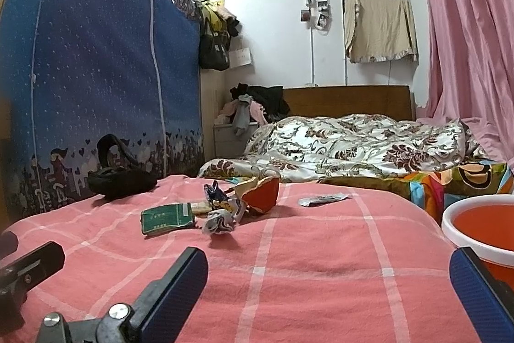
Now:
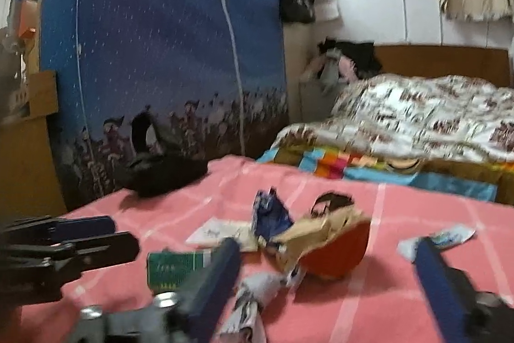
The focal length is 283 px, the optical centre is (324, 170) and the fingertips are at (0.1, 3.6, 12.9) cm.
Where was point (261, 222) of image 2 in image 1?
[211, 197]
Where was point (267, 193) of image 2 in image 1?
[211, 186]
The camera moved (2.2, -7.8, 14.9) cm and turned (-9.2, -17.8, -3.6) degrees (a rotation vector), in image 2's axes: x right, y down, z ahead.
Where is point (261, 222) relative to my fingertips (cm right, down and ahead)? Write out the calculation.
Match in image 1: (211, 197)
Lens distortion: small
With the camera's turn undone = (211, 197) rotated by (9.2, 17.8, 3.6) degrees = (305, 147)
Disparity in y = 147 - 222 = -75 px
Pixels from centre = 147 - 170 = -23 px
Depth = (focal length * move down - pixels from centre * move ahead) / disparity = (283 * (-7.8) - (-23) * 14.9) / (-75) = (-2207.4 - (-342.7)) / (-75) = -1864.7 / (-75) = 24.9 cm
Right of the camera ~ -5.7 cm
Down from the camera ~ 4.7 cm
Offset = (right, down, depth) - fingertips = (-5.7, 4.7, 24.9) - (0.1, 3.6, 12.9) = (-5.8, 1.1, 12.0) cm
Would closing now pinch that exact spot? no
